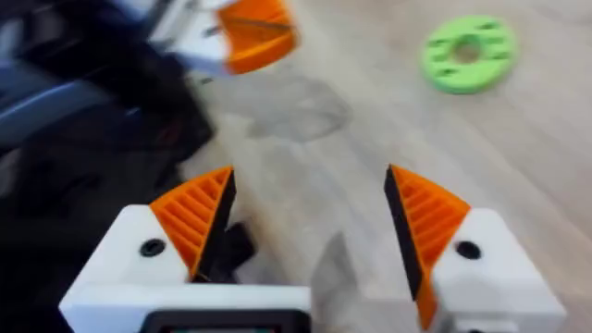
Between pixel (160,28) and pixel (515,306), the one that comes first in depth is pixel (515,306).
Judging by eye, pixel (188,18) is 0.28 meters from the camera.
In camera coordinates, the lime-green disc located at (467,52) has a depth of 0.38 meters.
Between pixel (487,75) and pixel (149,252), the nearer to the camera turns out to be pixel (149,252).
